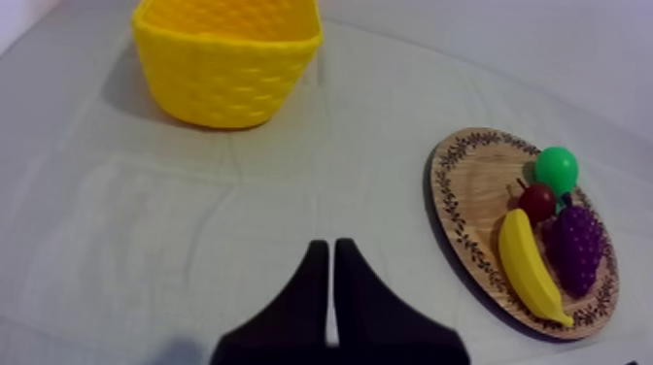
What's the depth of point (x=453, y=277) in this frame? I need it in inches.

I'd estimate 13.8 in.

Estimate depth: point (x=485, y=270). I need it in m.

It's about 0.353 m away.

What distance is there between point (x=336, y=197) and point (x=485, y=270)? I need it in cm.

Estimated: 17.2 cm.

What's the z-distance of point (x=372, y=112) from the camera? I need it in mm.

Looks like 498 mm.

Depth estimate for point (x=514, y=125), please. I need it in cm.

59.3 cm, roughly.

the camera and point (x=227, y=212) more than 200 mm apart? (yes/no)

Yes.

